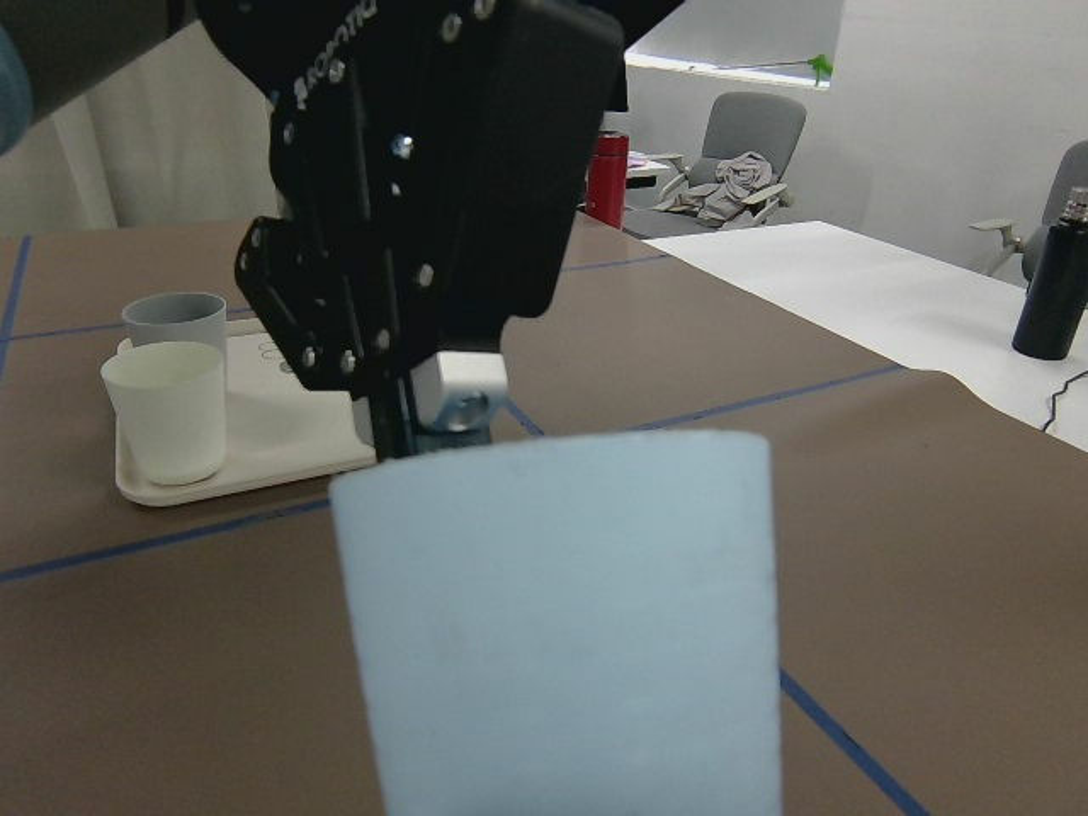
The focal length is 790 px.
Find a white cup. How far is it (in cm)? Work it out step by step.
Pixel: (167, 386)
Opposite edges: (159, 342), (172, 483)
Size in the image = √((172 - 159)² + (483 - 342)²) = 142 px
True size ≈ 10.0 cm
Depth = focal length · true size / size in the image = 790 · 10.0 / 142 = 55.6 cm
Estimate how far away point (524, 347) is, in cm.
79.7
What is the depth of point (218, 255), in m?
1.027
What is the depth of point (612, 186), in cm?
127.4
